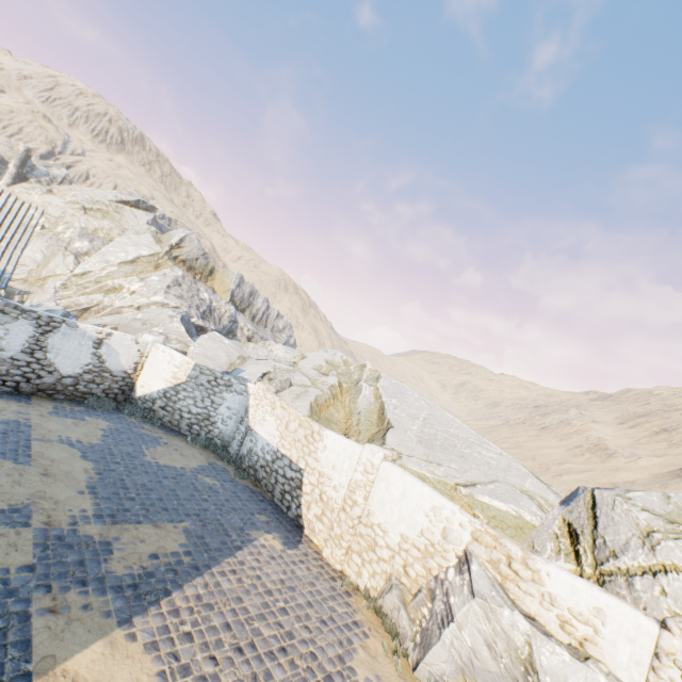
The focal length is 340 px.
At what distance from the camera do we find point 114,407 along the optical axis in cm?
1419

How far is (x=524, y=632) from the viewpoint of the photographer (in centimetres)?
587

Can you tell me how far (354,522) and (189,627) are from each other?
14.8ft

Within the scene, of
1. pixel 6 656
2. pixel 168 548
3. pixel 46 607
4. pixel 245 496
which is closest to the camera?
pixel 6 656

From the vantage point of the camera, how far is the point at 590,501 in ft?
27.2

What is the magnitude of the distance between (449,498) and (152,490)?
28.1ft

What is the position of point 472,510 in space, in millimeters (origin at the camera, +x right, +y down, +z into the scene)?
(3911, 5051, 10133)

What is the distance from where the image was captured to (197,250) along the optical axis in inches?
1390

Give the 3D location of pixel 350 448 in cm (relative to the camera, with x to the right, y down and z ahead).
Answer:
(27, 319, 1017)

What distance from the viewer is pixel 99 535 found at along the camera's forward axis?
6.86m

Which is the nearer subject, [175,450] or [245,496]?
[245,496]

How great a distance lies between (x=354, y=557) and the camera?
890 cm

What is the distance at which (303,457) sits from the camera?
37.2 ft

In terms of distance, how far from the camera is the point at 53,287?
28.5 m

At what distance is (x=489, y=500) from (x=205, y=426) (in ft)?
36.5

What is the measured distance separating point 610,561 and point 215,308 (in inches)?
1149

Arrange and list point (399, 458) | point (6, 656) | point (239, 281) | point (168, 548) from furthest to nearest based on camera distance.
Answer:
point (239, 281), point (399, 458), point (168, 548), point (6, 656)

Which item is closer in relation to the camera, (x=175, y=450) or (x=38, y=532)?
(x=38, y=532)

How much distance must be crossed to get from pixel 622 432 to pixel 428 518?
79.1 metres

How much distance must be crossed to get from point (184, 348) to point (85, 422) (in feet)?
25.9

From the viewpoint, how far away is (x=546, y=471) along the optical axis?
49781 mm

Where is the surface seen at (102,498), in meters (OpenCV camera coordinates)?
(-5.64, 3.72, 8.07)

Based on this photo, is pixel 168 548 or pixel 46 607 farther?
pixel 168 548
